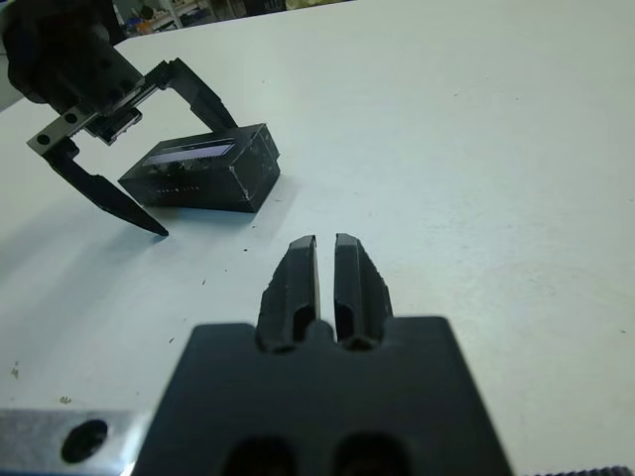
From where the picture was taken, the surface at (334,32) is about 46cm away.
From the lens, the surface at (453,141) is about 22cm away.
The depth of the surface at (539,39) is 31cm.
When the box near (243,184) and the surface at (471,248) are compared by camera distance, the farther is the box near (243,184).
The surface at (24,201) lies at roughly 30cm from the camera.
